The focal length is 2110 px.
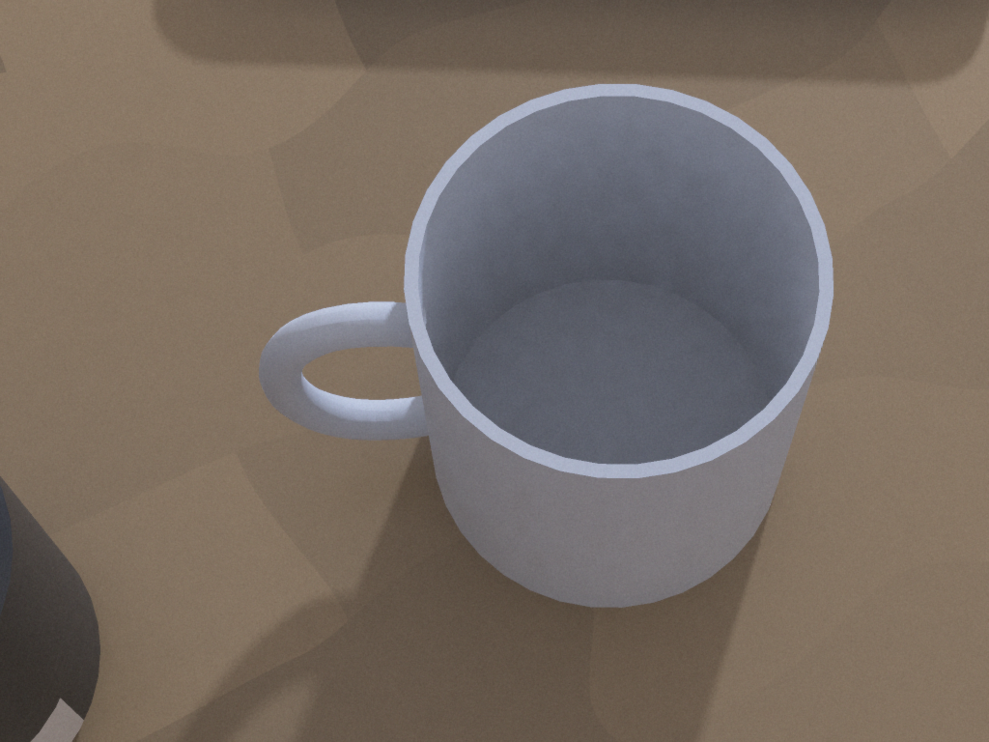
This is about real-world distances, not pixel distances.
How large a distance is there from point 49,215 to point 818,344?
232 millimetres

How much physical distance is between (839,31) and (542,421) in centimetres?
14.2

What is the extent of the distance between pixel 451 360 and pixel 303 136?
85 millimetres

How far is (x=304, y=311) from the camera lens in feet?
1.828

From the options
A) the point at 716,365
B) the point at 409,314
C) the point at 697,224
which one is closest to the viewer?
the point at 409,314

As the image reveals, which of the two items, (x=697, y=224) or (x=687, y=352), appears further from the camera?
(x=687, y=352)

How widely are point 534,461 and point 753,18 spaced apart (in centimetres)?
20.4

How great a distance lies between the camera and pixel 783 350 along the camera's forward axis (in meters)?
0.504

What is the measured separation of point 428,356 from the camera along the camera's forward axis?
438 mm

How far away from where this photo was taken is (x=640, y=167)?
1.607 feet

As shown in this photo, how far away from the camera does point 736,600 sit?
1.727ft

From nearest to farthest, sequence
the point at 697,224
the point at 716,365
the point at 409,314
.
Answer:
the point at 409,314 < the point at 697,224 < the point at 716,365

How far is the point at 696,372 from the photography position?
0.544 metres

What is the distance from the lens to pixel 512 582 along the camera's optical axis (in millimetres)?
530

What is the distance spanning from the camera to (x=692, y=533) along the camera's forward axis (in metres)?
0.477

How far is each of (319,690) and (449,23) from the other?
0.190 metres

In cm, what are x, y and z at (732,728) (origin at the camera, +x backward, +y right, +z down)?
(-51.5, 5.8, 8.7)

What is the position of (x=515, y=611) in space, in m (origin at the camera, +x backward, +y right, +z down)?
(-0.527, 0.005, 0.060)

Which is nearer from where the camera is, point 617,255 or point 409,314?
point 409,314

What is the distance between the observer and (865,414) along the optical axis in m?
0.543

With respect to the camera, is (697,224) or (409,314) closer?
(409,314)

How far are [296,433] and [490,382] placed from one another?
0.052m

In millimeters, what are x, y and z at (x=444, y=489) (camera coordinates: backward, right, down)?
(-520, -12, 29)
